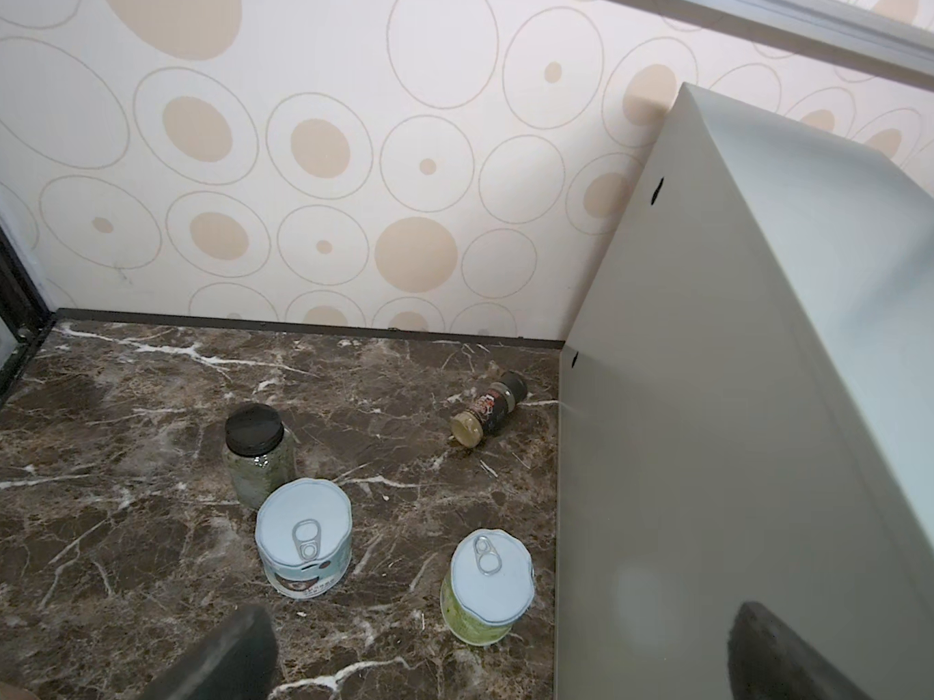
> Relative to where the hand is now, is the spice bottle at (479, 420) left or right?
left
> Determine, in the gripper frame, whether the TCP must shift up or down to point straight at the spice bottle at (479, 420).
It's down in the gripper's frame.
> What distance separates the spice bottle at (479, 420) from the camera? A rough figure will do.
It's 52 cm away.
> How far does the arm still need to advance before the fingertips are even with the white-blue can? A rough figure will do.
Around 23 cm forward.
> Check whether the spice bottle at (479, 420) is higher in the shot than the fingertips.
Yes.
